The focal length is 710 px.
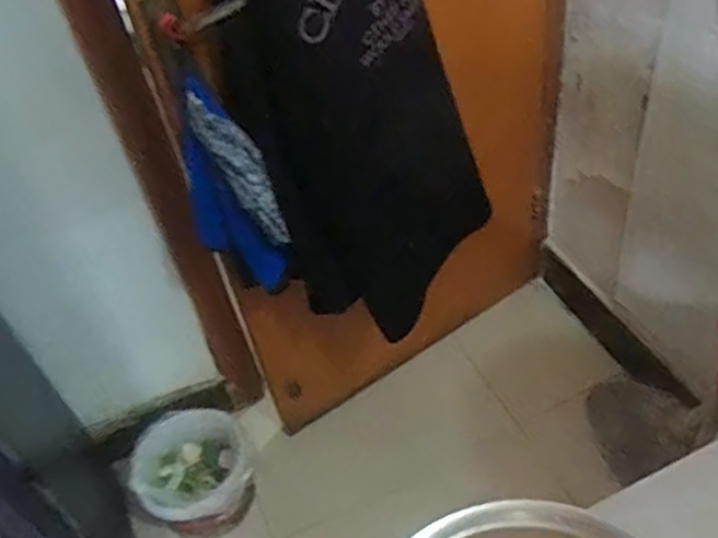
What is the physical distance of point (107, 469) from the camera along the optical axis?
68.42 inches

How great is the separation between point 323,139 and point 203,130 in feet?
0.56

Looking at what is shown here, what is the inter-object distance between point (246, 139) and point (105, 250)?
52.7 cm

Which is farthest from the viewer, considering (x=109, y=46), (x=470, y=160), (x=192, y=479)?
(x=192, y=479)

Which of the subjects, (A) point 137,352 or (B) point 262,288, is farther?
(A) point 137,352

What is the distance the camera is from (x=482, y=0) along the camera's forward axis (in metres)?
1.28

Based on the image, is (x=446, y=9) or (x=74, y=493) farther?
(x=74, y=493)

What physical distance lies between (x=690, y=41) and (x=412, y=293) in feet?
2.10

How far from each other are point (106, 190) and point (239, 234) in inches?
11.45

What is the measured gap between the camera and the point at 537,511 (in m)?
0.56

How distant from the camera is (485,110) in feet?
4.79

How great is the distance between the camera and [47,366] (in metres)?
1.48

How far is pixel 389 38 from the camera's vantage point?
3.142 ft

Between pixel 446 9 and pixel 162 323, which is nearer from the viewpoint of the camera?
pixel 446 9

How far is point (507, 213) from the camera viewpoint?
168.7cm

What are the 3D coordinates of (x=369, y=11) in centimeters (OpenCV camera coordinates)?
(1.4, -33.8, 92.9)

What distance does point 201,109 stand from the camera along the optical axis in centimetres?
99.1

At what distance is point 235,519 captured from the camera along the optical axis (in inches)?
62.88

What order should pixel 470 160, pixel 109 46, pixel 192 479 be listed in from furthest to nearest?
pixel 192 479
pixel 109 46
pixel 470 160

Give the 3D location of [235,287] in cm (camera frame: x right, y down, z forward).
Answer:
(-22.8, 3.4, 132.6)

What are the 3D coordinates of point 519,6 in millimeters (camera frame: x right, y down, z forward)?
(301, -494, 1318)

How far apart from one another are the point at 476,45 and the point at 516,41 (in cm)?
8.5

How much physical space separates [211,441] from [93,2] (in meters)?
0.93
